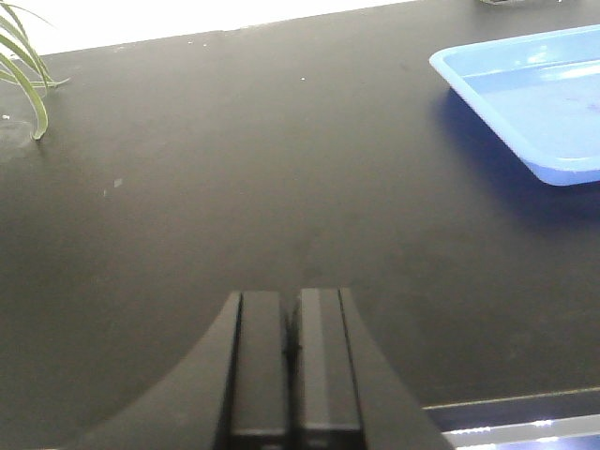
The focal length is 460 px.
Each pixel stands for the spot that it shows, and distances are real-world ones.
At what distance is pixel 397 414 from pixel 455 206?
283 millimetres

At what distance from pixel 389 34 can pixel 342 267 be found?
1.586 feet

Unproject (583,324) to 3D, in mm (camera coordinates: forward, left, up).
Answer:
(245, -152, -62)

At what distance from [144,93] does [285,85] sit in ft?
0.613

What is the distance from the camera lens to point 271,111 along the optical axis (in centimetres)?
51.1

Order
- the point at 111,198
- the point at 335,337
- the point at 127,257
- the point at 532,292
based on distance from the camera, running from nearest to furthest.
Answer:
the point at 335,337 < the point at 532,292 < the point at 127,257 < the point at 111,198

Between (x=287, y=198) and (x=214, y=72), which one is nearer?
(x=287, y=198)

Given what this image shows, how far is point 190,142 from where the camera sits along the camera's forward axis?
1.559 ft

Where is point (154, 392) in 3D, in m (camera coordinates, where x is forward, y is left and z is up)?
(0.076, 0.023, -0.031)

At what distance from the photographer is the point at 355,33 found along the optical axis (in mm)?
694

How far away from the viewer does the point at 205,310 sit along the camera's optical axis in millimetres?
286

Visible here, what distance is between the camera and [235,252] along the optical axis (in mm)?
327

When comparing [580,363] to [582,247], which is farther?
[582,247]

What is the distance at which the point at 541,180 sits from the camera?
1.133ft

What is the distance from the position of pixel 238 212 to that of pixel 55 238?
0.147 m

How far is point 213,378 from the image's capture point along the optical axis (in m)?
0.080

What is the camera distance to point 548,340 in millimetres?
240
